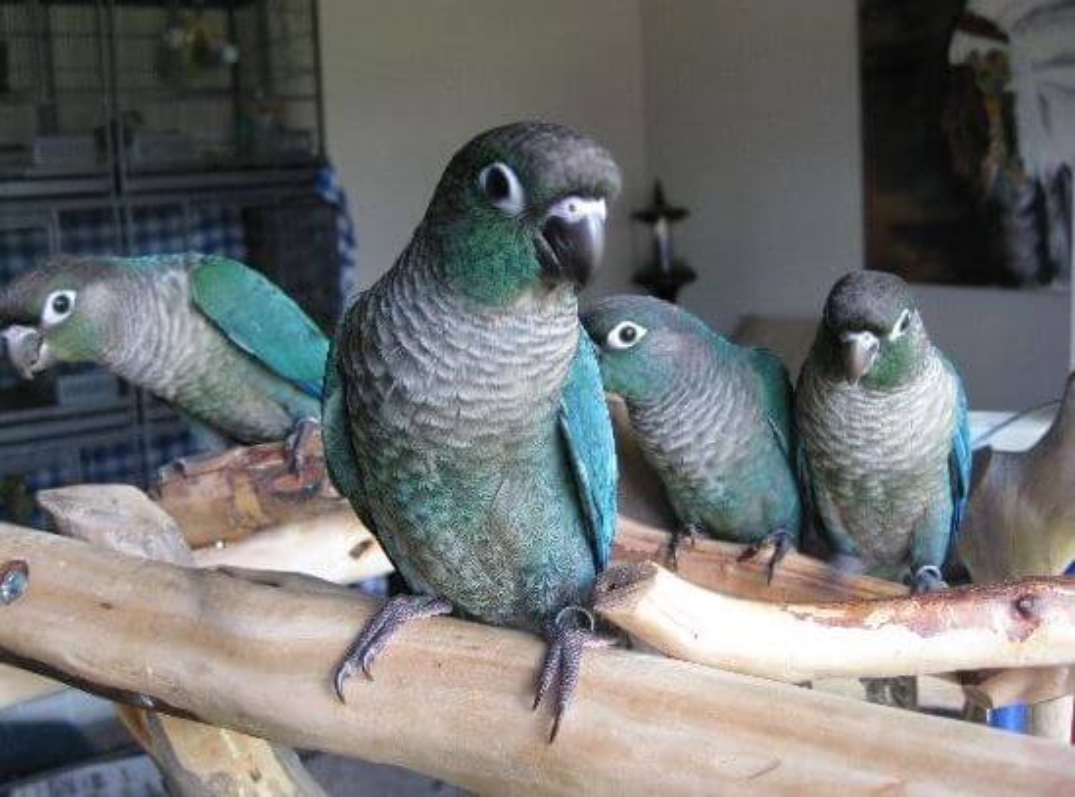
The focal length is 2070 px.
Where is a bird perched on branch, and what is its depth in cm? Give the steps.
Position in the image: (484, 398)
Opposite edges: (502, 128), (555, 733)
Size in the image = √((555 - 502)² + (733 - 128)²) = 607 px
Real size ≈ 14.0 cm
Distance = focal length × real size / size in the image = 2070 × 14.0 / 607 = 47.7 cm
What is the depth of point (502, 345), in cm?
46.4
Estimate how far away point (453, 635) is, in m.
0.455
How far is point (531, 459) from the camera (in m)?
0.490
